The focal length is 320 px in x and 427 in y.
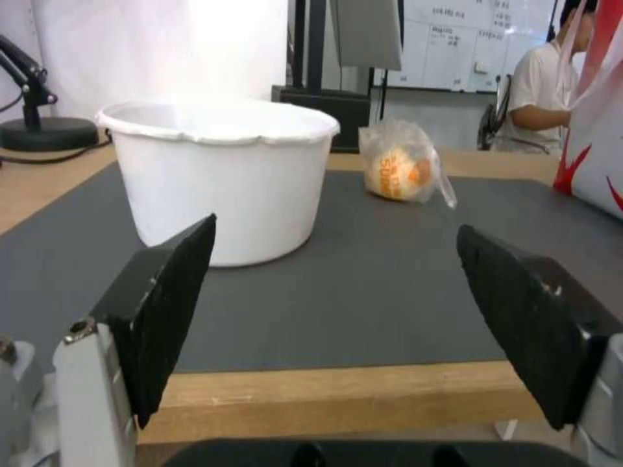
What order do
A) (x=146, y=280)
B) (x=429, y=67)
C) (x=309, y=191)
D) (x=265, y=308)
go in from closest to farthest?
1. (x=146, y=280)
2. (x=265, y=308)
3. (x=309, y=191)
4. (x=429, y=67)

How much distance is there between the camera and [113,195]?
15.99 inches

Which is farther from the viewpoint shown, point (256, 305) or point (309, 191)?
point (309, 191)

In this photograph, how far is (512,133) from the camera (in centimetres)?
191.9

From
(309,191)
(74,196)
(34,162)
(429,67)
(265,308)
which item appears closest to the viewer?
(265,308)

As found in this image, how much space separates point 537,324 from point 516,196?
21.75 inches

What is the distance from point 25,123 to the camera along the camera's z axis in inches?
22.46

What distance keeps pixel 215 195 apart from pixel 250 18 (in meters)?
0.60

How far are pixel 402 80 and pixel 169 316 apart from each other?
3019 millimetres

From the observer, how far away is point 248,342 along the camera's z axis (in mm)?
220

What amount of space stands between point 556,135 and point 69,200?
2.12 metres

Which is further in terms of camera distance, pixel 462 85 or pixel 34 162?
pixel 462 85

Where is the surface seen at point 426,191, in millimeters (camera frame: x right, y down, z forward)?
(160, -45, 444)

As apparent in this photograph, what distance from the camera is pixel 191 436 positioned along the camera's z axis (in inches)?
7.10

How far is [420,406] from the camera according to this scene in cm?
20.0

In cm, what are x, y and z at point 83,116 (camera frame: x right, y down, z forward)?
(-54.5, -20.8, 73.8)

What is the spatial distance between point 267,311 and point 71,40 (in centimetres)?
77.1

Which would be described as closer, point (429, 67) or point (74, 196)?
point (74, 196)

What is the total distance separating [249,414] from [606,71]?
1.871 ft

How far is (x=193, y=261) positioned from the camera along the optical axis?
0.357 ft

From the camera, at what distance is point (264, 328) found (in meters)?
0.23

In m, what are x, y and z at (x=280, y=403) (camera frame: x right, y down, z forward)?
(-0.019, 0.075, 0.184)

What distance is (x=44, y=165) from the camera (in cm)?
48.3
